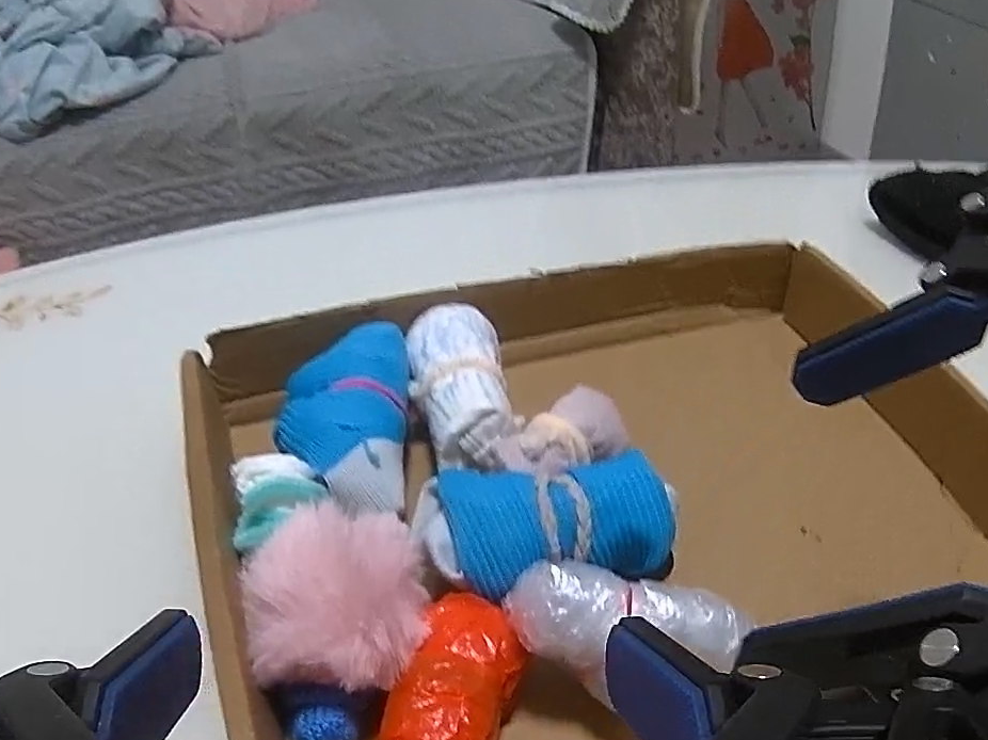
Question: If you kept only the pixel columns with index below width / 2, would the pink fluffy ball at pixel x=336, y=597 still be visible?
[1] yes
[2] no
Answer: 1

Question: Should the operator aim the camera further right or left to frame the pink fluffy ball at pixel x=336, y=597 in the middle?
[1] left
[2] right
Answer: 1

